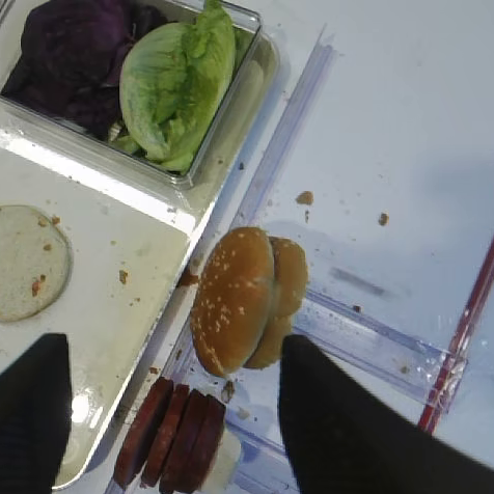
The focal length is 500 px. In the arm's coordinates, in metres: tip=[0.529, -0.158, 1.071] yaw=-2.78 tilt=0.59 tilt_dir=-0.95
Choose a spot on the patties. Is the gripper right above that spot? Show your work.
Patties: pixel (173, 436)
Going straight down, the gripper lands at: (223, 349)
Error right in the image ~ -0.032 m
Error up in the image ~ -0.052 m
Image right, in the arm's axes = (cos(yaw), sin(yaw)) = (cos(-2.78), sin(-2.78)) = (-0.935, -0.354)
Image up, in the arm's axes = (-sin(yaw), cos(yaw)) = (0.354, -0.935)
Move = error right * image right + error up * image up = -0.032 * (-0.935, -0.354) + (-0.052) * (0.354, -0.935) = (0.012, 0.060) m
New position = tip + move = (0.529, -0.158) + (0.012, 0.060) = (0.541, -0.098) m
Distance to move = sqrt(0.012**2 + 0.060**2) = 0.061 m
Lined up (within 0.02 m)? 0.061 >= 0.02, so no
